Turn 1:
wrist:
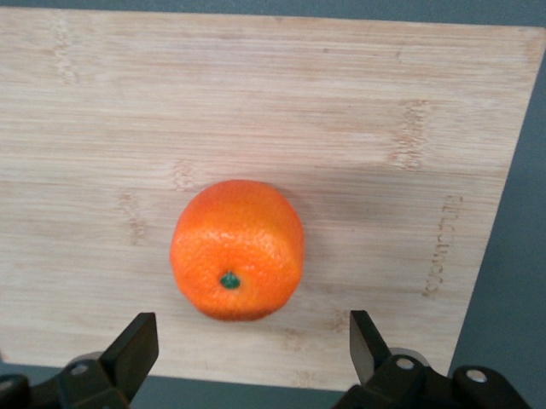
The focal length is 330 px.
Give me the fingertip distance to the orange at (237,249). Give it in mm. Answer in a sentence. The gap from the gripper tips to the orange at (237,249) is around 49 mm.
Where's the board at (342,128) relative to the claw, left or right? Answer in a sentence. To grasp the board at (342,128), the jaws have to slide right.
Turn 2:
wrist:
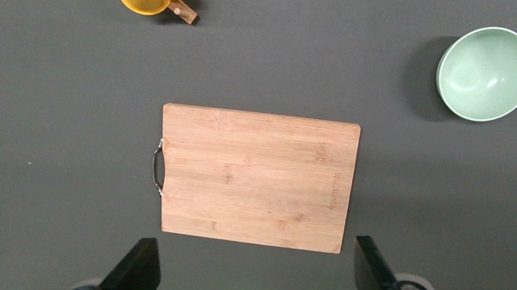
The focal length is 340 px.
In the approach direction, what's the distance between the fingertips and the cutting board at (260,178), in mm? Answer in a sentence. The fingertips would draw level with the cutting board at (260,178) after a forward move of 412 mm.
